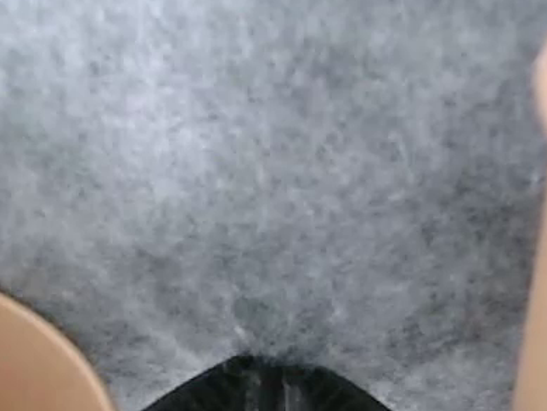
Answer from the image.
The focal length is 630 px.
the point at 26,330 depth (from camera): 0.166 m
the point at 267,55 depth: 0.152 m
the point at 279,355 depth (from camera): 0.190 m
the point at 511,38 vs the point at 281,337 farther: the point at 281,337
distance from the point at 267,182 to the point at 511,38: 0.068 m
depth at the point at 44,96: 0.159 m
